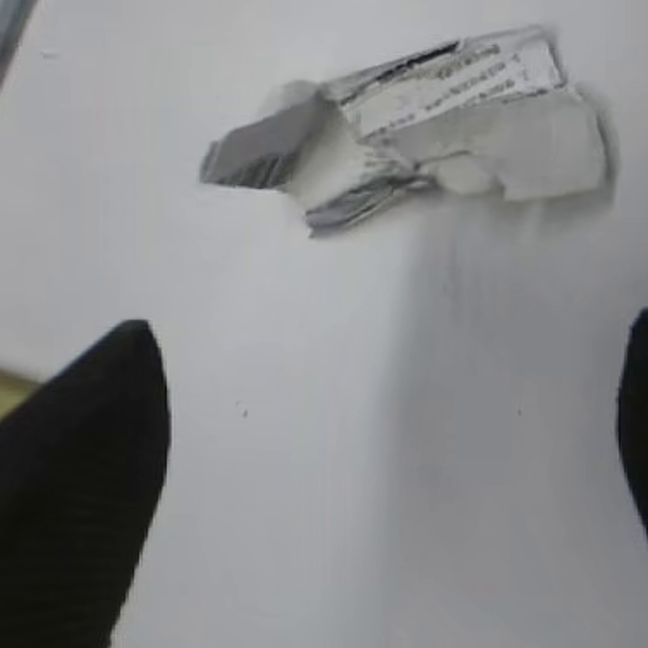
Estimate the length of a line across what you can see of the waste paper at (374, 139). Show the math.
True size ≈ 9.1 cm
Endpoints: (201, 167), (595, 105)
Apparent size = sqrt((595 - 201)^2 + (167 - 105)^2) = 399 px
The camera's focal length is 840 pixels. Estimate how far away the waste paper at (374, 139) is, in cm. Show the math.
Distance = focal length * true size / apparent size = 840 * 9.1 / 399 = 19.2 cm
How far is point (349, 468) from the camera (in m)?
0.21
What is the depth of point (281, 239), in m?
0.21
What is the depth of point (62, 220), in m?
0.22
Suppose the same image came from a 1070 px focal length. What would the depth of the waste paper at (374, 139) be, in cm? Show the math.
Distance = focal length * true size / apparent size = 1070 * 9.1 / 399 = 24.4 cm
